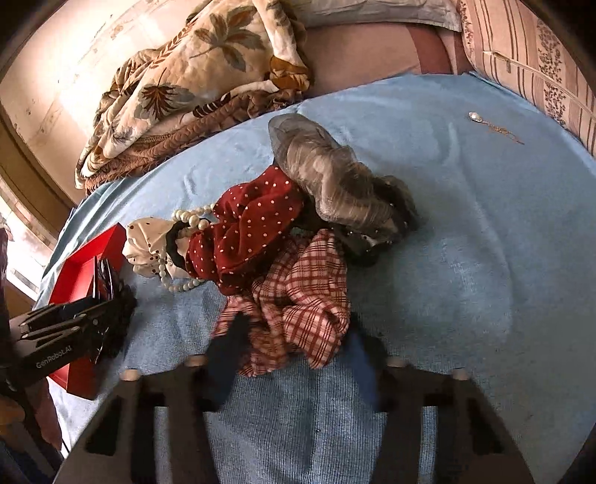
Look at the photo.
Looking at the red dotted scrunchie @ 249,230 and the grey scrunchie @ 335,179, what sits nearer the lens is the grey scrunchie.
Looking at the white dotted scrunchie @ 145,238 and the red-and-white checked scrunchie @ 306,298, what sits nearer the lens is the red-and-white checked scrunchie.
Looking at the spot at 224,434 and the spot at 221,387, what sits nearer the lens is the spot at 221,387.
